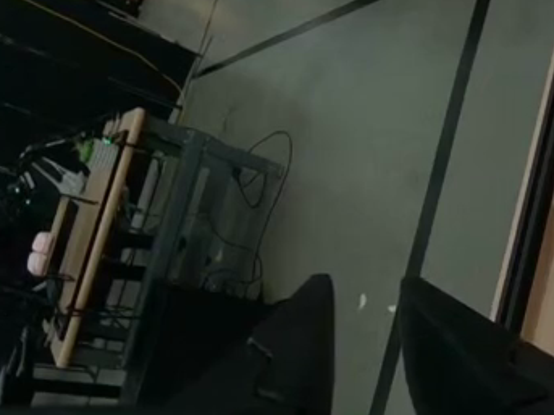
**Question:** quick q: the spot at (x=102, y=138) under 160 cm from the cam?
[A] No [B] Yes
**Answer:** [A]

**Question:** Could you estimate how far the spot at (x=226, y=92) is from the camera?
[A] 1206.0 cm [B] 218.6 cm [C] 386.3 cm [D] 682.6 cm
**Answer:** [C]

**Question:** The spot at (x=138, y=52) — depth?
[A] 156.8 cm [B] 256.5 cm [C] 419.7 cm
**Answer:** [C]

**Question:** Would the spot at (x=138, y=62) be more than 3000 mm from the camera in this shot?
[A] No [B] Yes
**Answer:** [B]

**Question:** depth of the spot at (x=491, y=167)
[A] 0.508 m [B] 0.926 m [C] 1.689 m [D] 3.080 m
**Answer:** [C]

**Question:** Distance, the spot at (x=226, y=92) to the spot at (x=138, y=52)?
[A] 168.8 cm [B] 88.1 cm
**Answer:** [B]

